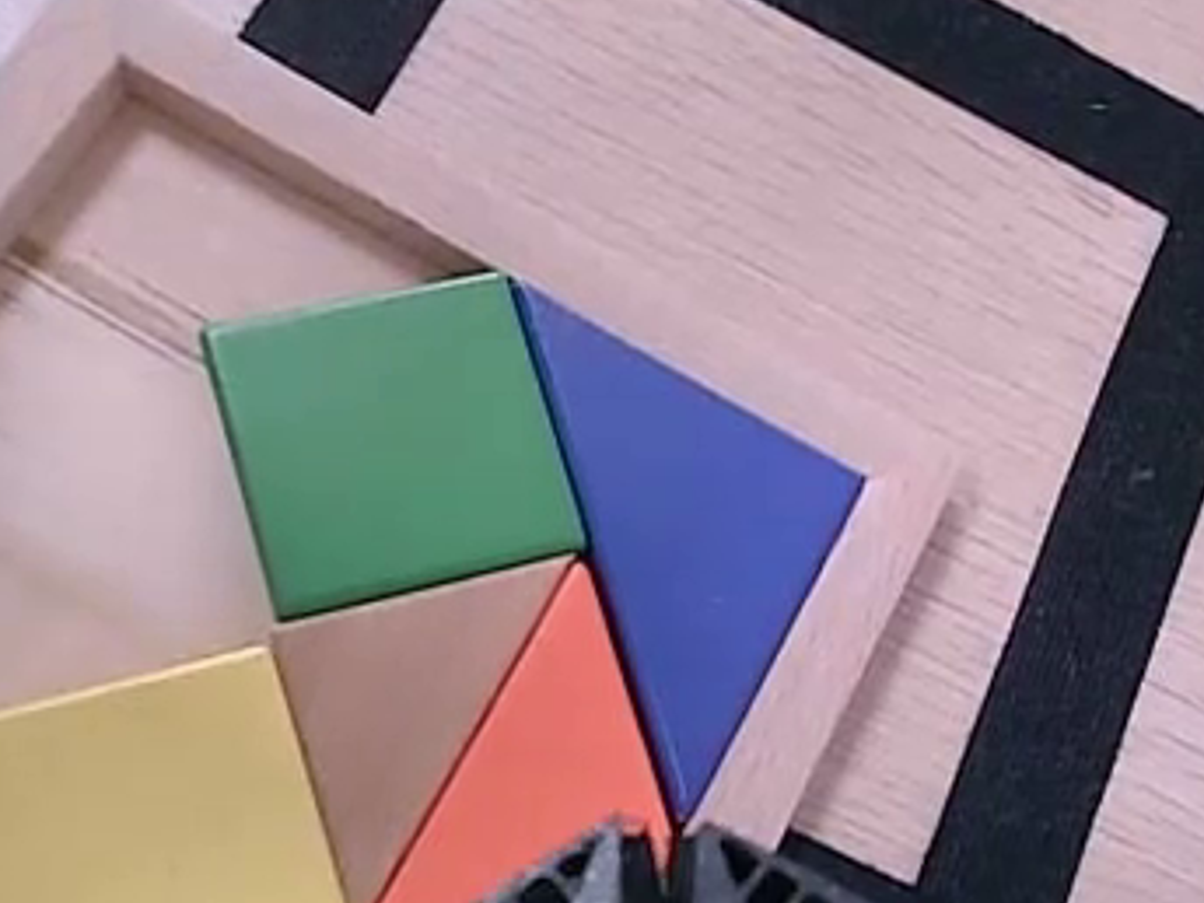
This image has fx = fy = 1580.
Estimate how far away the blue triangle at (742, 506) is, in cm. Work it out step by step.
Physical size ≈ 3.5 cm
Opposite edges: (588, 557), (854, 470)
Size in pixels = √((854 − 588)² + (557 − 470)²) = 280 px
Distance from the camera = focal length × physical size / size in pixels = 1580 × 3.5 / 280 = 19.8 cm
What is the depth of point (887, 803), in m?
0.192
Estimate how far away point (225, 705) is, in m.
0.170
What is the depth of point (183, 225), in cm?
18.9
